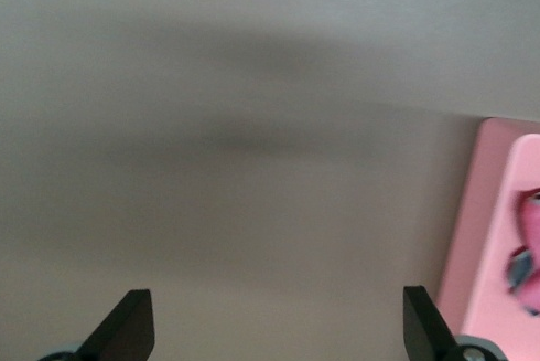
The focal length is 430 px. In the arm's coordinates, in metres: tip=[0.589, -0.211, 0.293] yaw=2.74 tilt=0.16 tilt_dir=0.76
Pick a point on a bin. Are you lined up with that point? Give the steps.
Bin: pixel (481, 237)
Spot straight below the gripper: (312, 123)
Gap right in the image ~ 0.158 m
Gap up in the image ~ -0.090 m
Image right, in the arm's axes = (cos(yaw), sin(yaw)) = (cos(2.74), sin(2.74)) = (-0.920, 0.391)
Image up, in the arm's axes = (-sin(yaw), cos(yaw)) = (-0.391, -0.920)
Move = gap right * image right + gap up * image up = 0.158 * (-0.920, 0.391) + (-0.090) * (-0.391, -0.920) = (-0.110, 0.145) m
New position = tip + move = (0.589, -0.211) + (-0.110, 0.145) = (0.479, -0.066) m
Distance to move = sqrt((-0.110)**2 + 0.145**2) = 0.182 m
Lined up (within 0.02 m)? 0.182 >= 0.02, so no
